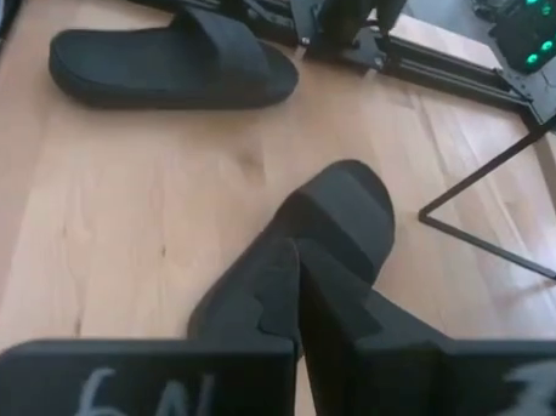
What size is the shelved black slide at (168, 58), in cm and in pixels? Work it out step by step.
Real size ≈ 22.7 cm
Endpoints: (50, 58), (287, 58)
Apparent size = 287 − 50 = 237 px
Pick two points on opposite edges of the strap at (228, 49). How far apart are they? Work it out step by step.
Real size ≈ 9.5 cm
Endpoints: (191, 7), (260, 85)
Apparent size = √((260 − 191)² + (85 − 7)²) = 104 px
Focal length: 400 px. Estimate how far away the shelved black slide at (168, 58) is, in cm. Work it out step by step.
Depth = focal length × real size / apparent size = 400 × 22.7 / 237 = 38.3 cm
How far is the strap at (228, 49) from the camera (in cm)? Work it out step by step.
Depth = focal length × real size / apparent size = 400 × 9.5 / 104 = 36.5 cm
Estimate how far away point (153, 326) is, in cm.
26.3
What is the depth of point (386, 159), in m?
0.452
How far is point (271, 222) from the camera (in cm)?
31.0
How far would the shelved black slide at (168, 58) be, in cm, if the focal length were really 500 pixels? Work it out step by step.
Depth = focal length × real size / apparent size = 500 × 22.7 / 237 = 47.9 cm
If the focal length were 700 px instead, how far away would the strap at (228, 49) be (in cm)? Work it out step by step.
Depth = focal length × real size / apparent size = 700 × 9.5 / 104 = 63.9 cm
